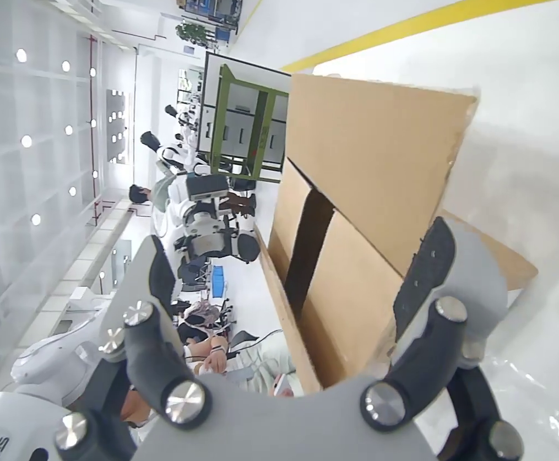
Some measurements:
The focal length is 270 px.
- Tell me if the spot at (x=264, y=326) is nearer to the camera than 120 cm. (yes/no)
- No.
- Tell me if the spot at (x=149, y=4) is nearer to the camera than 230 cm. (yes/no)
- No.
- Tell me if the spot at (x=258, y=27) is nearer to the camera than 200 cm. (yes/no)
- No.
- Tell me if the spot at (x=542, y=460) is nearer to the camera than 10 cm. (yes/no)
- No.
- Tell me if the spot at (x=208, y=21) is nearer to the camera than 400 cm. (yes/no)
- No.
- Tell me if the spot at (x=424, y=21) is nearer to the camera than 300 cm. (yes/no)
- Yes.
